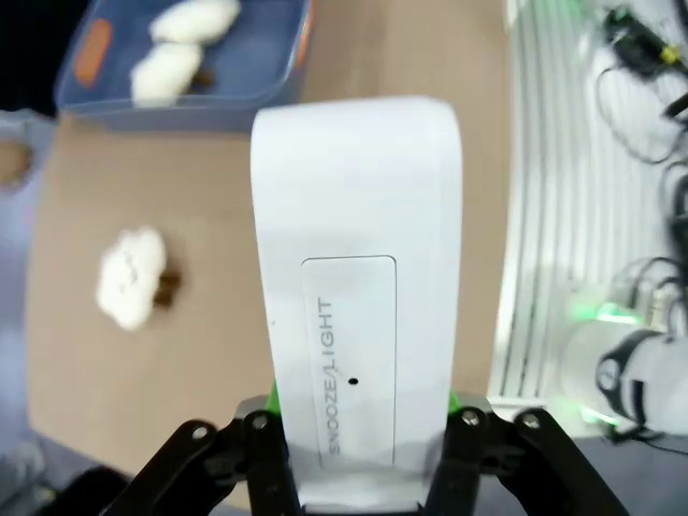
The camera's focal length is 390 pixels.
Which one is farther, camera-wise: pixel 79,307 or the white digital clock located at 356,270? pixel 79,307
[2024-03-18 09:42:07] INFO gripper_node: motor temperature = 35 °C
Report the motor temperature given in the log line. 35 °C
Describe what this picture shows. A black gripper holds a white device marked "SNOOZE/LIGHT" above a brown table with a fluffy white toy with a smiling face and a blue bin holding more fluffy white items, while cables and white equipment sit off to the right.
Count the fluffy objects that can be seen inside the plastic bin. Two fluffy white objects can be seen inside the bin.
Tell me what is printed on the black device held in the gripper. The device in the gripper is white, not black, and it is printed with "SNOOZE/LIGHT".
